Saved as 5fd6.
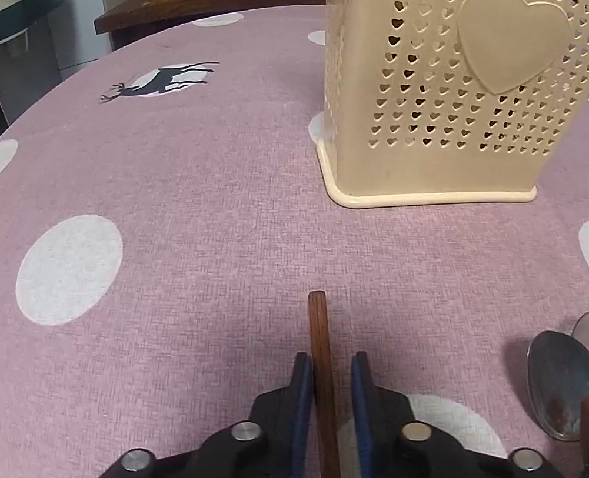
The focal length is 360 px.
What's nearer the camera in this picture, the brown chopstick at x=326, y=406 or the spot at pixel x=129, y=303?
The brown chopstick at x=326, y=406 is in front.
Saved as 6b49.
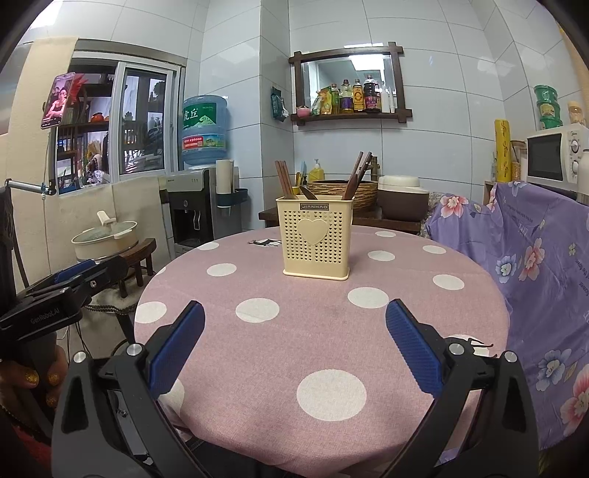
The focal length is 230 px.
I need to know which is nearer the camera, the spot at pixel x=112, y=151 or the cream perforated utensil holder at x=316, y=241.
Closer: the cream perforated utensil holder at x=316, y=241
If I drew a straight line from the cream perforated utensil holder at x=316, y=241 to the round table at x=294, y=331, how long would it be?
approx 18.1cm
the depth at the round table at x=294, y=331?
Around 28.9cm.
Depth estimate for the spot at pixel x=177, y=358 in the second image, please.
7.6cm, roughly.
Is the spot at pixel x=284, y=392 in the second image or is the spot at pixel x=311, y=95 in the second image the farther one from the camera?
The spot at pixel x=311, y=95 in the second image lies farther out.
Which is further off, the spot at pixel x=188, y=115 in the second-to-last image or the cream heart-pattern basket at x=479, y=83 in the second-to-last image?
The spot at pixel x=188, y=115 in the second-to-last image is the farther one.
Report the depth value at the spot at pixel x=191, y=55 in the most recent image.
103.3cm from the camera.
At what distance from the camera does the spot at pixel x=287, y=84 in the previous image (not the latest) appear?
About 27.3cm from the camera.
